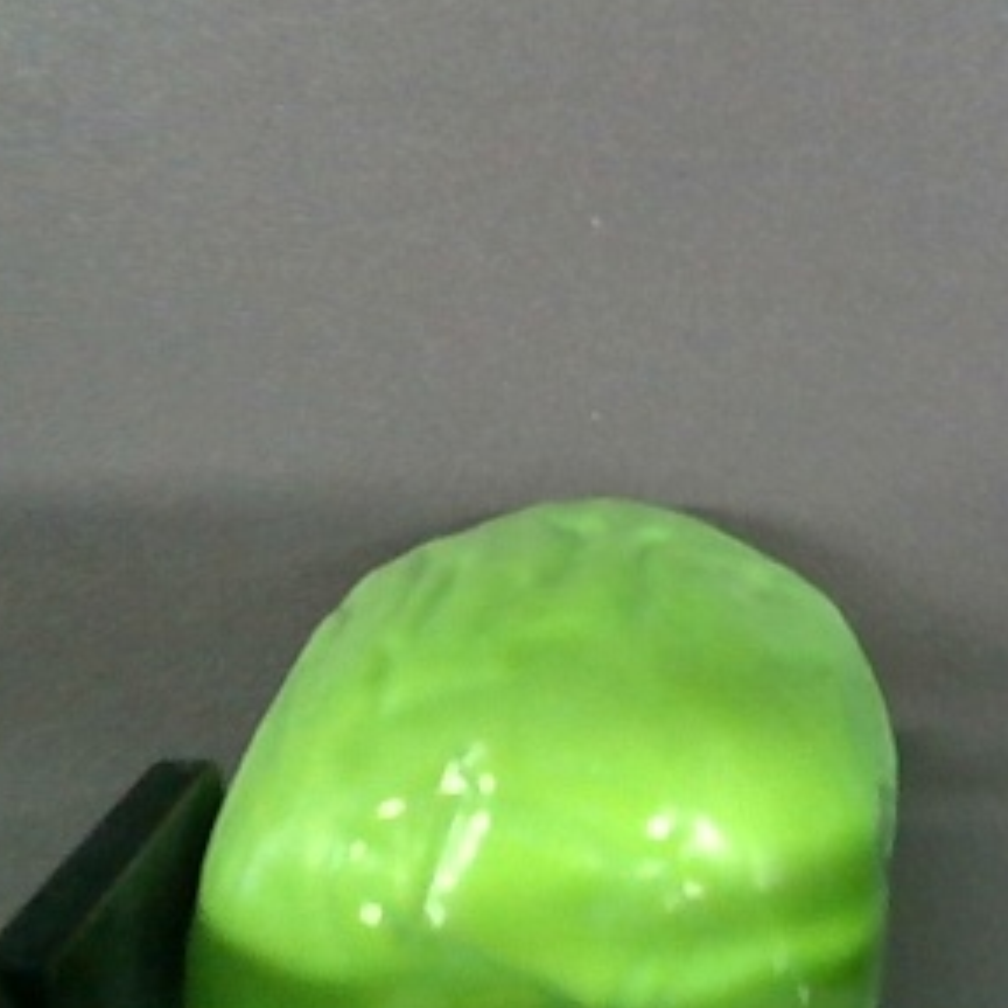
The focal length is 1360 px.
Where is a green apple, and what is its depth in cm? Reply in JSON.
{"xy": [547, 866], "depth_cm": 11.7}
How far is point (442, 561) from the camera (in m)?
0.142
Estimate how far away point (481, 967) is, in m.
0.115
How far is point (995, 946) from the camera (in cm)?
18.0
